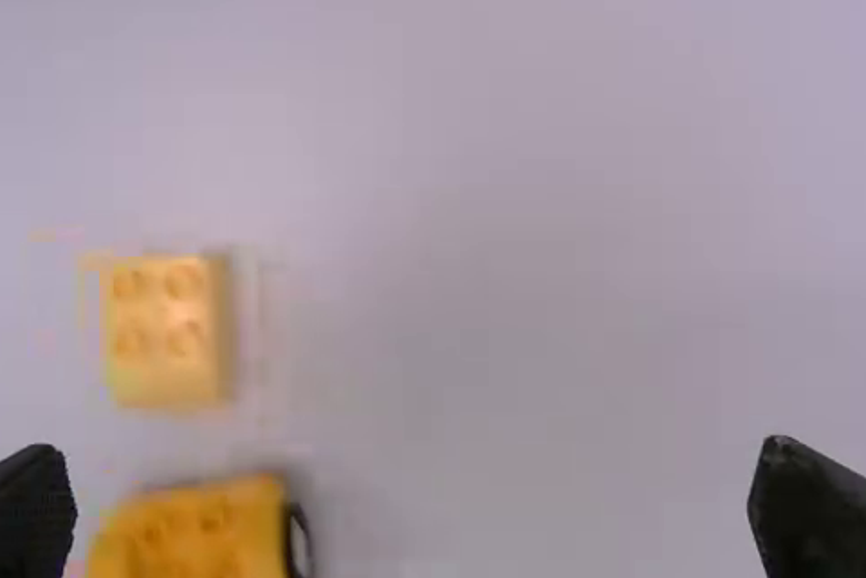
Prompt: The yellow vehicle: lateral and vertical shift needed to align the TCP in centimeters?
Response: left 5.3 / down 8.6

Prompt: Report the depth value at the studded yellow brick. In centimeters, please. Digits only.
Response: 18.3

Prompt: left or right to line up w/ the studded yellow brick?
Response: left

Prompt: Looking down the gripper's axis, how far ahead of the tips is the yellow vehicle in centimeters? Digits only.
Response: 5.2

